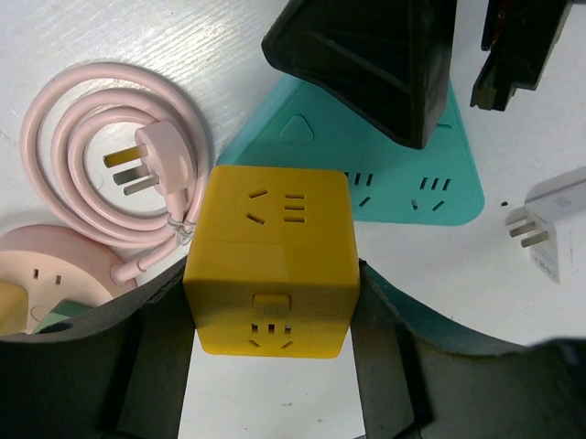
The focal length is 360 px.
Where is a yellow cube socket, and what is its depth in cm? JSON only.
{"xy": [271, 281], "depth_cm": 11.6}
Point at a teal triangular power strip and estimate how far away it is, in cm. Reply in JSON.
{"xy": [299, 128], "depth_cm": 16.1}
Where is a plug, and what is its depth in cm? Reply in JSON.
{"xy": [166, 168], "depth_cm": 17.4}
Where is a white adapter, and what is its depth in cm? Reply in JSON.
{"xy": [554, 224], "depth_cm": 20.9}
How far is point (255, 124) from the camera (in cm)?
17.3
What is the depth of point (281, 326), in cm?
13.1
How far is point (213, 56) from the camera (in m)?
0.185
